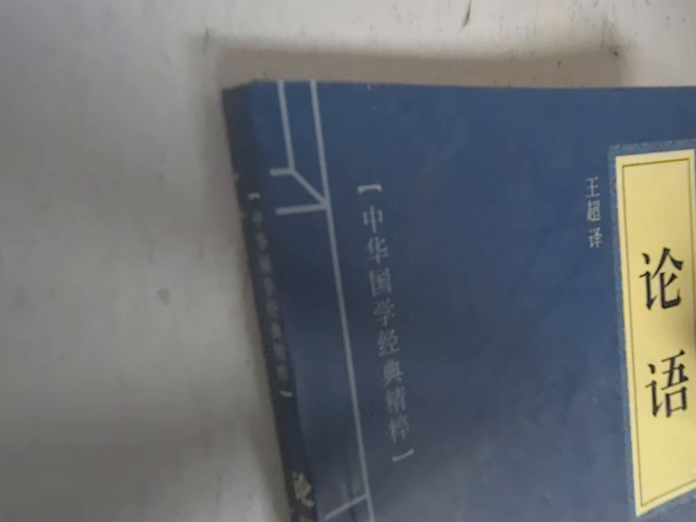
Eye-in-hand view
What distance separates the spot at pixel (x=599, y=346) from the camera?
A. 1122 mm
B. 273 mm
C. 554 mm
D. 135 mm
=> D.
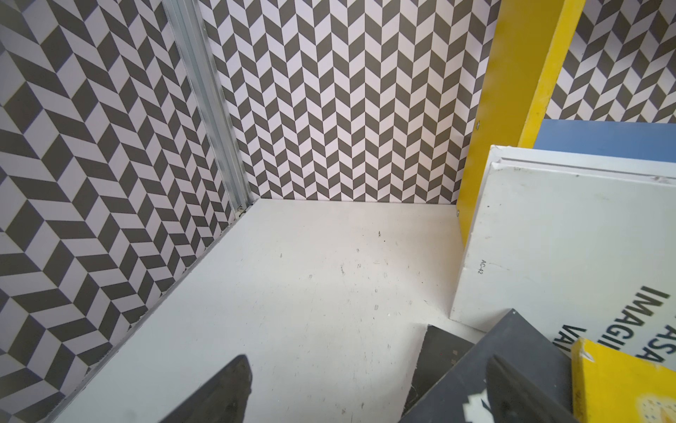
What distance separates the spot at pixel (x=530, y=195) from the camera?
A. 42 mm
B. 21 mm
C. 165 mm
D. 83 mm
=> C.
